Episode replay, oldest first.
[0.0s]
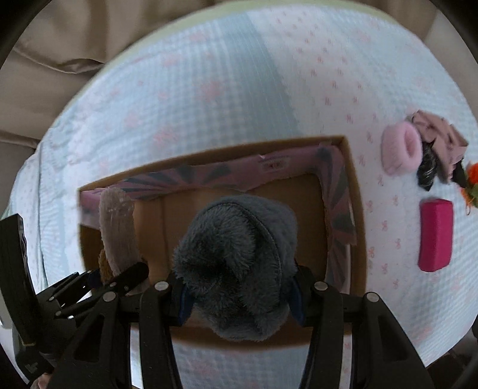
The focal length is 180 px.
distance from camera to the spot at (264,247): 8.8 cm
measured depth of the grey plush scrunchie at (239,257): 8.6 cm
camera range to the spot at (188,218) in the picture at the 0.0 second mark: 23.7 cm
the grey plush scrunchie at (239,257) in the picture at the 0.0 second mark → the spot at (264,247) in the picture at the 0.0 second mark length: 1.3 cm
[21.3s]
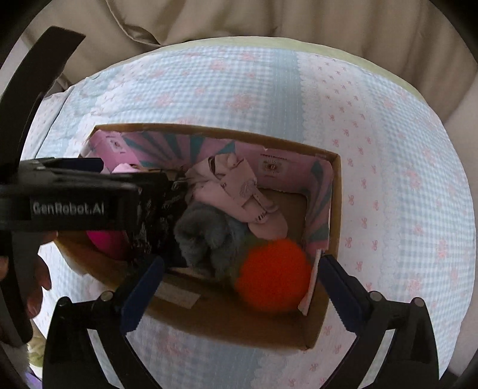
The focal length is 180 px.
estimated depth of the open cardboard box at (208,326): 11.4 cm
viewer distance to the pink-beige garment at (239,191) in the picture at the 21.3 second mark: 15.2 cm
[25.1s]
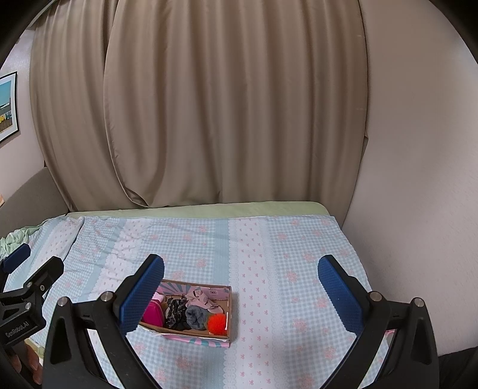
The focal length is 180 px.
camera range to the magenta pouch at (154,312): 43.6 cm
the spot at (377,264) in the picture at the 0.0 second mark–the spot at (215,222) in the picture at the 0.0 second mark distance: 22.1 cm
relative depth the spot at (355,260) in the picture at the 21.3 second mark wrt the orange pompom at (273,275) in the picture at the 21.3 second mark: 5.5 cm
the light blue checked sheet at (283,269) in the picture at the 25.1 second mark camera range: 65.0 cm
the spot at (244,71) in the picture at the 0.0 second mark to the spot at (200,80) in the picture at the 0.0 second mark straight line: 7.5 cm
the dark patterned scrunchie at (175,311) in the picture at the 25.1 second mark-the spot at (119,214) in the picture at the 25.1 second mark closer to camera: The dark patterned scrunchie at (175,311) in the picture at the 25.1 second mark
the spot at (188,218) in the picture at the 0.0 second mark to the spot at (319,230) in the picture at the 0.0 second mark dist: 16.8 cm
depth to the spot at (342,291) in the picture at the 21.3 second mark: 7.3 cm
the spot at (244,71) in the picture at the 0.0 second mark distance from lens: 23.9 cm
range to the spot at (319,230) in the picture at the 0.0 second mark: 20.1 cm
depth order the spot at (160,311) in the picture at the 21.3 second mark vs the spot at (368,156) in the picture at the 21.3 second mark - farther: The spot at (368,156) in the picture at the 21.3 second mark
